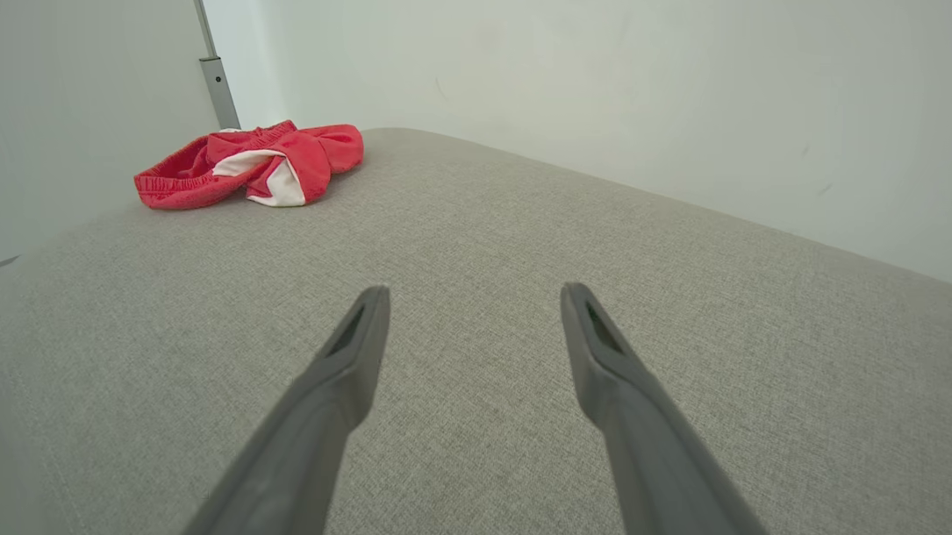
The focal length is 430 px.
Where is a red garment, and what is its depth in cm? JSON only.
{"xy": [281, 160], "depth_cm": 36.2}
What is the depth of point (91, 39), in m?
0.76
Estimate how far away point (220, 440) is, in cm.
20.6
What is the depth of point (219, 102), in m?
0.97
